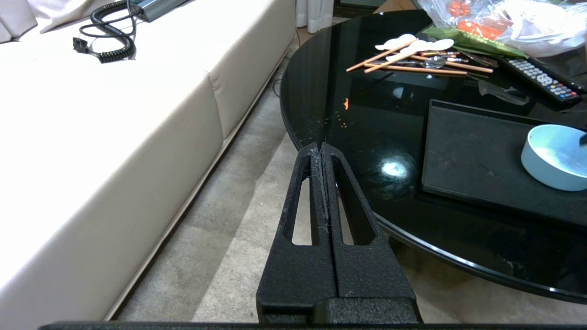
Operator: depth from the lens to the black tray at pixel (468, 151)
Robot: around 52.6cm
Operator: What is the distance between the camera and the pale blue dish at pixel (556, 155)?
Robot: around 50.9cm
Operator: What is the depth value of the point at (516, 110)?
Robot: around 61.8cm
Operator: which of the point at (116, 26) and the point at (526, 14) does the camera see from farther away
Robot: the point at (116, 26)
